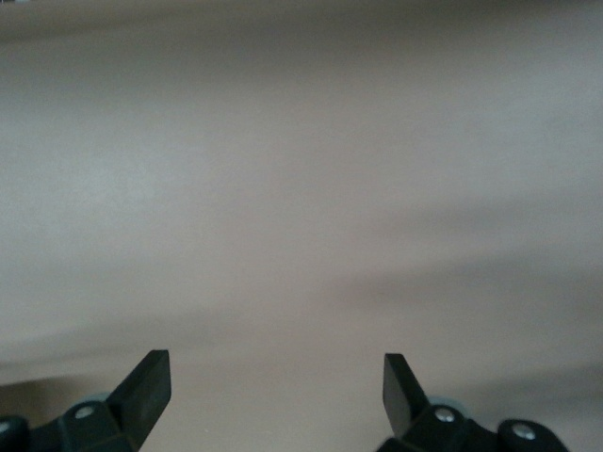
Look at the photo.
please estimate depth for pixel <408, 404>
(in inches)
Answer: 4.5
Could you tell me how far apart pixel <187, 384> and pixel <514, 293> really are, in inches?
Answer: 15.9
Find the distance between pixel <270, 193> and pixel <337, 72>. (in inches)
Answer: 6.0
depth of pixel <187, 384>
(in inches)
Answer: 17.4
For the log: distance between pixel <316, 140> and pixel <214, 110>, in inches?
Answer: 4.6
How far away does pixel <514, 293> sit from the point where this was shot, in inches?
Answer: 16.6
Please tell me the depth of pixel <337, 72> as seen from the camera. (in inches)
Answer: 15.6
